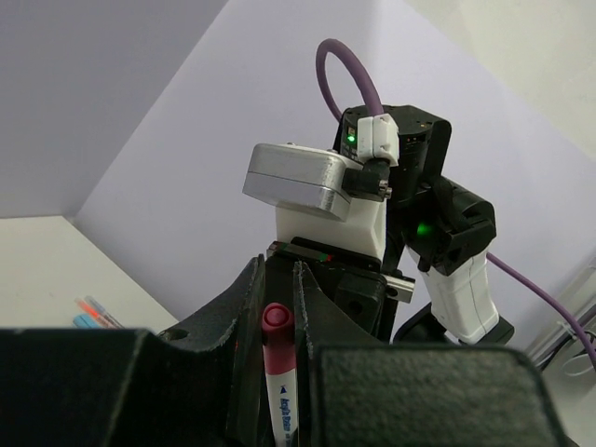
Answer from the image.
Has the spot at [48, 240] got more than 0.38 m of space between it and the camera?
Yes.
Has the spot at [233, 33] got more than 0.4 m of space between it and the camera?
Yes.
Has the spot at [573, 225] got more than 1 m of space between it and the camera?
No.
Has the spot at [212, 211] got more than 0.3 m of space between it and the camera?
Yes.
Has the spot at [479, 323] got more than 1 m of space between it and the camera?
No.
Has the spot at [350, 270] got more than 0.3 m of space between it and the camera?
No.
